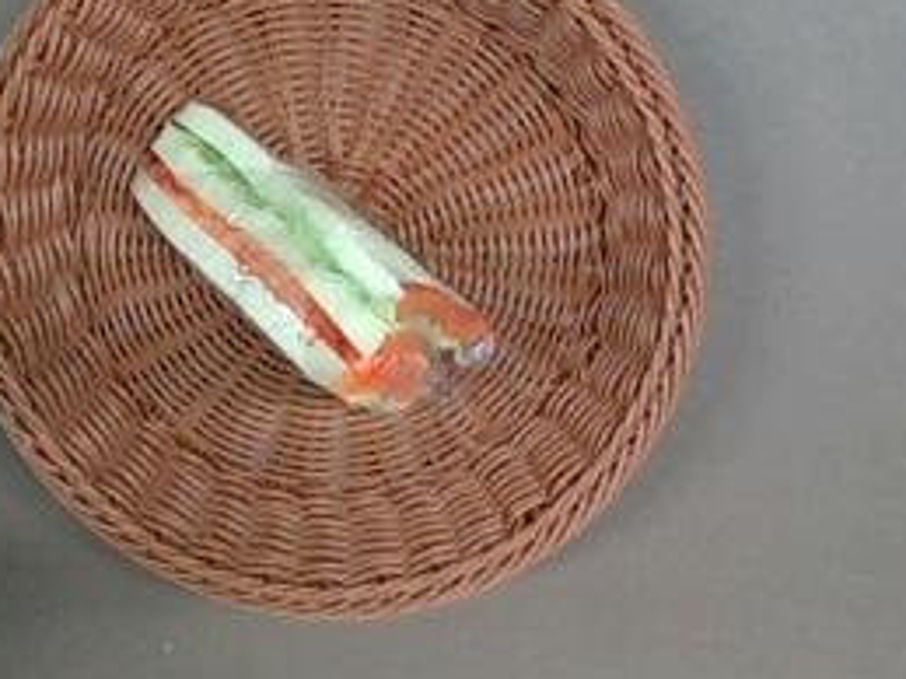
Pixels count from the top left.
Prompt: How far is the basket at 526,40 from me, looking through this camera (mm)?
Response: 544 mm

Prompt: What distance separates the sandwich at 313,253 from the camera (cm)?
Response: 47.7 cm

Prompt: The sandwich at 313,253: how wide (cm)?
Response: 5.3 cm

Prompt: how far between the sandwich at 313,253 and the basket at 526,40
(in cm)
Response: 13.6 cm

